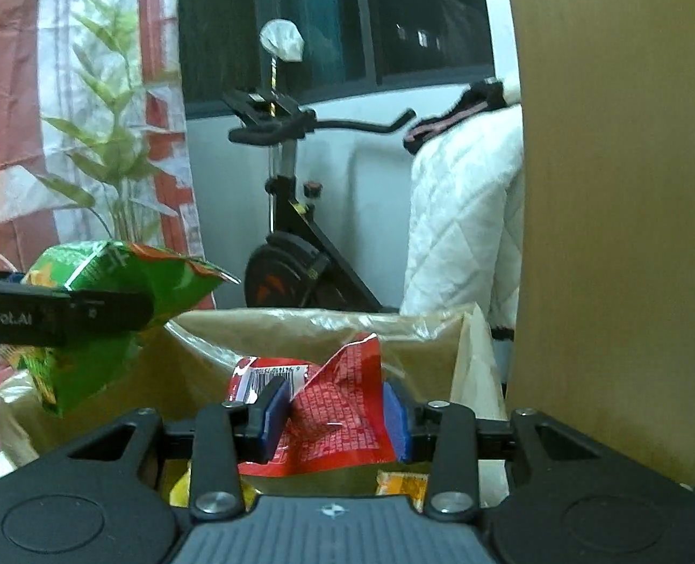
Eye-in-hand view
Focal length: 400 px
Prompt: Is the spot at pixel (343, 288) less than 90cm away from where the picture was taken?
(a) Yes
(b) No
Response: b

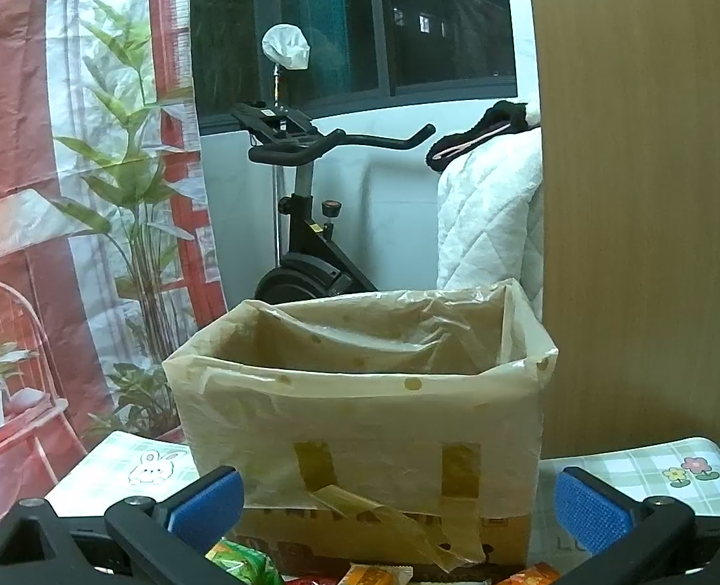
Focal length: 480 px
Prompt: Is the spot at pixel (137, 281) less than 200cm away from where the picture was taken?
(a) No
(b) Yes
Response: b

